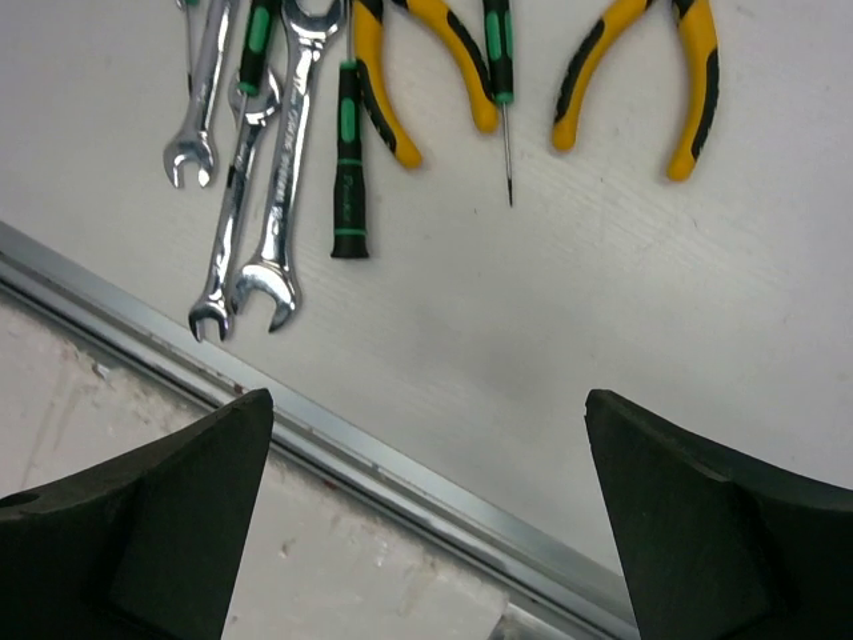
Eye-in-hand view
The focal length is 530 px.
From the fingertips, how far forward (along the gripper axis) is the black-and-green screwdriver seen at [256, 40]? Still 19.8 centimetres.
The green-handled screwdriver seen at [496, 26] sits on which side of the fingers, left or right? Right for the green-handled screwdriver seen at [496, 26].
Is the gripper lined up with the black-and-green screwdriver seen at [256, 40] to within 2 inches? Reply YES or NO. NO
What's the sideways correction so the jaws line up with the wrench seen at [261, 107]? 8.6 centimetres to the left, more or less.
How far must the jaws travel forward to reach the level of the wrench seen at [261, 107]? About 18.6 centimetres along the axis.
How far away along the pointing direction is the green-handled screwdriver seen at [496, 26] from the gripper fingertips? 18.6 centimetres or so.
